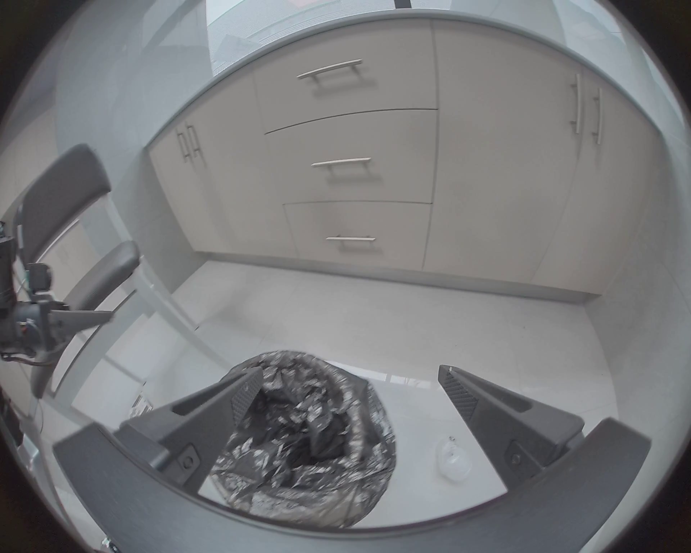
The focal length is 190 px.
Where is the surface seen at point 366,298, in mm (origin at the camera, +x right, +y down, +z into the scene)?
(78, 79, 676)

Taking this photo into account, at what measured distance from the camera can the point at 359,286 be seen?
73.0 centimetres

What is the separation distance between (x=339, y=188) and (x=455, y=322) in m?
0.545

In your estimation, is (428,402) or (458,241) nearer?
(428,402)

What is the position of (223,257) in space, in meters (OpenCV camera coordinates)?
(-0.732, -0.118, 1.001)

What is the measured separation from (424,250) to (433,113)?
361 mm

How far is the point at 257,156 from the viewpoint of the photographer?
479mm

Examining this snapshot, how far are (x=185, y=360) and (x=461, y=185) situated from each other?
1.034 m

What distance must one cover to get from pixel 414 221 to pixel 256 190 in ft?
1.688

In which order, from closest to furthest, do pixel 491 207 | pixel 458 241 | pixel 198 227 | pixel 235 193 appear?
pixel 491 207, pixel 458 241, pixel 235 193, pixel 198 227

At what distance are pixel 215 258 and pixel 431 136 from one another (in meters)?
1.253

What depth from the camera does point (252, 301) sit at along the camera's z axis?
73.5 centimetres

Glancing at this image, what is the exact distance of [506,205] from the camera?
36.0 centimetres

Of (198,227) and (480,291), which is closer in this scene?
(480,291)

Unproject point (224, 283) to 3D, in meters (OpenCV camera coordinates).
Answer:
(-0.620, 0.036, 0.857)

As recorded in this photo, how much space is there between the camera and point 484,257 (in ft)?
1.551

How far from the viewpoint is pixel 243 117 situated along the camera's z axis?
402 mm

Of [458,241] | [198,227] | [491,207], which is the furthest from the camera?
[198,227]

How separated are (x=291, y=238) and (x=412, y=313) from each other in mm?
503

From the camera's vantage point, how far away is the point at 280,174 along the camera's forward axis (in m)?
0.504

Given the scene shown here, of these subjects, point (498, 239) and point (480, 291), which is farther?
point (480, 291)

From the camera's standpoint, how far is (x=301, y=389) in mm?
261

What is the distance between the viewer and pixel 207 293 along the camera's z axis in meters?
0.813
